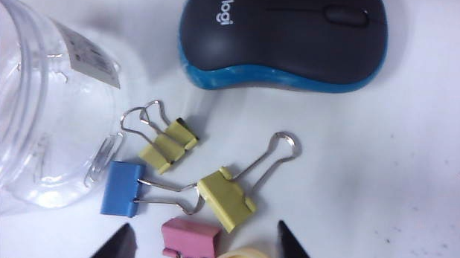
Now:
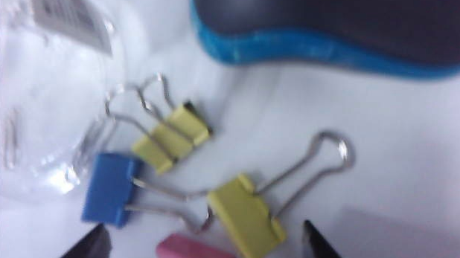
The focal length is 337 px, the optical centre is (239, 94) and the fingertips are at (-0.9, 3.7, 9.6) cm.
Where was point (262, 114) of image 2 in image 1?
[234, 122]
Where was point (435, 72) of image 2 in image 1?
[343, 88]
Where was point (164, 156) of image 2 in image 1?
[163, 159]
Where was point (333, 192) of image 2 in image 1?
[287, 174]
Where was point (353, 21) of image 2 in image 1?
[289, 58]
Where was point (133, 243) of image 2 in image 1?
[142, 227]
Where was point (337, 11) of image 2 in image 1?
[278, 52]
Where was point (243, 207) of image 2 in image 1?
[224, 191]
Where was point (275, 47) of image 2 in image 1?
[239, 76]
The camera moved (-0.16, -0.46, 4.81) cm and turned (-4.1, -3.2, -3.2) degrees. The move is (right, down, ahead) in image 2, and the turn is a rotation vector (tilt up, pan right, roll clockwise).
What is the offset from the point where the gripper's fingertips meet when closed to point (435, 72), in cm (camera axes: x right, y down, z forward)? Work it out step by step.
Same point in image 1: (343, 88)
Lens distortion: small
With the camera's turn undone = (343, 88) rotated by (4.1, 3.2, 3.2) degrees = (365, 70)
Shift in x = 365 - 435 = -70 px
Pixels from centre = 365 - 239 = 126 px
Depth = (focal length · move right - pixels from centre · move ahead) / shift = (337 · (-0.16) - 126 · 4.81) / (-70) = (-53.92 - 606.06) / (-70) = -659.98 / (-70) = 9.4 cm
Right of the camera = (x - centre x) · depth / focal length = (435 - 239) · 9.4 / 337 = 5.5 cm
Down from the camera = (y - centre y) · depth / focal length = (72 - 94) · 9.4 / 337 = -0.6 cm
From the fingertips = (right, down, depth) - fingertips = (5.5, -0.6, 9.4) - (-0.9, 3.7, 9.6) = (6.4, -4.3, -0.2) cm
Between the fingers? no
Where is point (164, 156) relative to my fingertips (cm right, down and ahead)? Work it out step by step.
Same point in image 1: (163, 159)
Lens distortion: small
With the camera's turn undone = (163, 159) rotated by (4.1, 3.2, 3.2) degrees = (180, 130)
Shift in y = 130 - 156 = -26 px
Pixels from centre = 130 - 94 = 36 px
Depth = (focal length · move down - pixels from centre · move ahead) / shift = (337 · (-0.46) - 36 · 4.81) / (-26) = (-155.02 - 173.16) / (-26) = -328.18 / (-26) = 12.6 cm
Right of the camera = (x - centre x) · depth / focal length = (164 - 239) · 12.6 / 337 = -2.8 cm
Down from the camera = (y - centre y) · depth / focal length = (156 - 94) · 12.6 / 337 = 2.3 cm
From the fingertips = (right, down, depth) - fingertips = (-2.8, 2.3, 12.6) - (-0.9, 3.7, 9.6) = (-1.9, -1.4, 3.0) cm
Between the fingers? no
